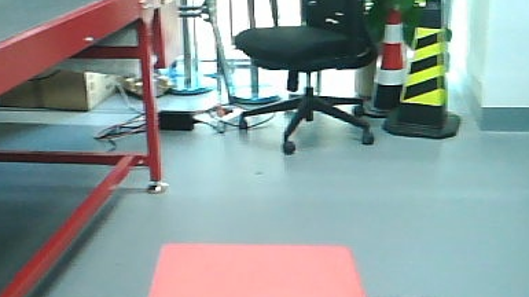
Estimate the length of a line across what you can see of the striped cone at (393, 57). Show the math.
Actual span ≈ 43.9 cm
Edge pixels: (380, 116), (401, 25)
Span in the image = √((401 - 380)² + (116 - 25)²) = 93 px
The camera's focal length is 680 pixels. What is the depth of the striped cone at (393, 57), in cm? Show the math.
Distance = focal length × actual span / span in the image = 680 × 43.9 / 93 = 321.0 cm
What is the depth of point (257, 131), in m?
3.127
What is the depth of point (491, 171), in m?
2.579
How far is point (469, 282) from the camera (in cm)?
188.9
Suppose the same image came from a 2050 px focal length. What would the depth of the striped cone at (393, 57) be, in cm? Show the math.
Distance = focal length × actual span / span in the image = 2050 × 43.9 / 93 = 967.7 cm
